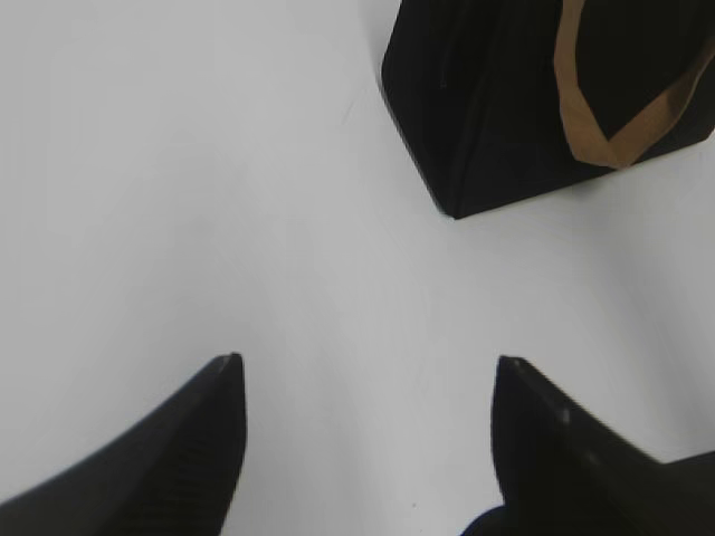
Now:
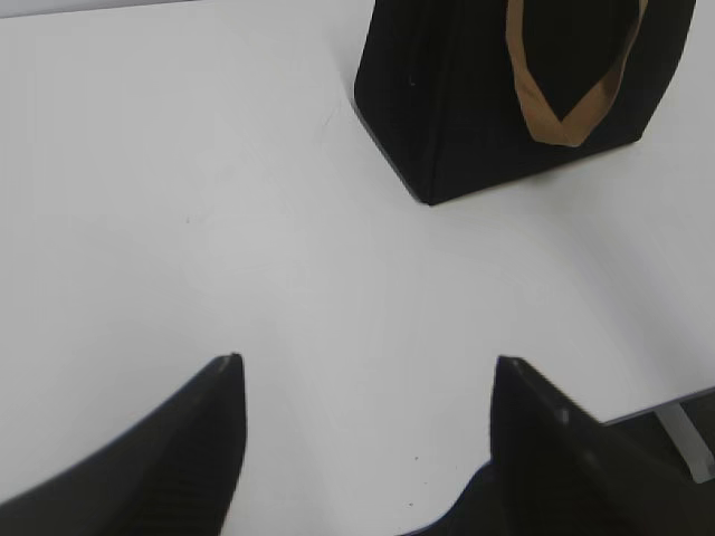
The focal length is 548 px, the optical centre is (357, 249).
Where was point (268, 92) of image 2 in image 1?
[288, 66]
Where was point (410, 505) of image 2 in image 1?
out of view
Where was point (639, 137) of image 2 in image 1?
[706, 138]
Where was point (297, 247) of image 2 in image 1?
[309, 266]
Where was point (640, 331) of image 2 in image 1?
[665, 381]
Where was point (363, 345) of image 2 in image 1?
[369, 384]
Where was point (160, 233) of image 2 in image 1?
[169, 246]
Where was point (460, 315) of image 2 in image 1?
[473, 354]
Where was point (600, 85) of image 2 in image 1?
[664, 97]
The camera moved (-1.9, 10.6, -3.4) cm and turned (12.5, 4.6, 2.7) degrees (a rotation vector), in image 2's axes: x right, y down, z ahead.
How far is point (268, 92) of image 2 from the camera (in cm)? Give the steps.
Same point in image 1: (288, 66)
Lens distortion: small
With the camera's turn undone = (288, 66) rotated by (-12.5, -4.6, -2.7) degrees = (241, 194)
Shift in y = 194 - 92 = 102 px
Pixels from centre = 194 - 249 = -55 px
Depth = (focal length * move down - pixels from centre * move ahead) / shift = (548 * 10.6 - (-55) * (-3.4)) / 102 = (5808.8 - 187) / 102 = 5621.8 / 102 = 55.1 cm
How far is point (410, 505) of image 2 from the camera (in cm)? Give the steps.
Same point in image 1: out of view, so can't triangulate
Depth by eye ≈ 32.6 cm
